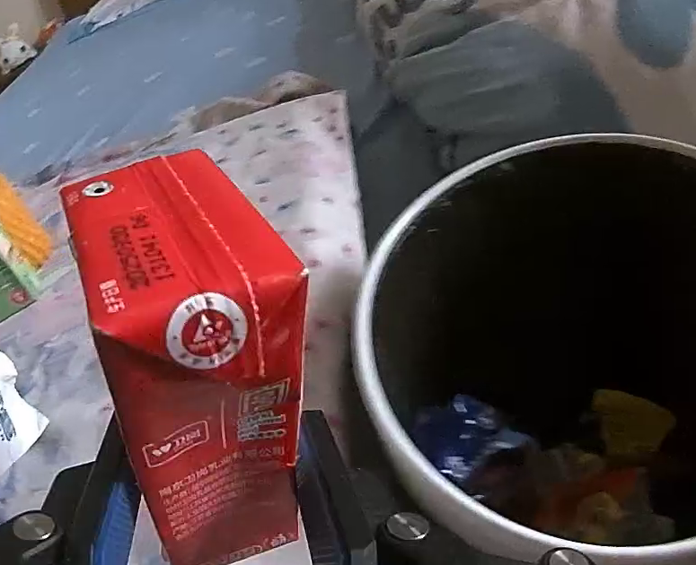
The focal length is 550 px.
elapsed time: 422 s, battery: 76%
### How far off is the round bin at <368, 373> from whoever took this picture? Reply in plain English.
Depth: 0.183 m.

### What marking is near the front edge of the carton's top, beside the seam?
A round white emblem

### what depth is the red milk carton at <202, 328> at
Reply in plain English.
The depth is 0.071 m.

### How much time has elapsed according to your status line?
The elapsed time is 422 s.

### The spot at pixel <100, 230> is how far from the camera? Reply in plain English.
Roughly 0.080 m from the viewpoint.

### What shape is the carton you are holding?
A rectangular box

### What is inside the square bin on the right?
The bin is actually round, and it holds some crumpled wrappers or similar litter.

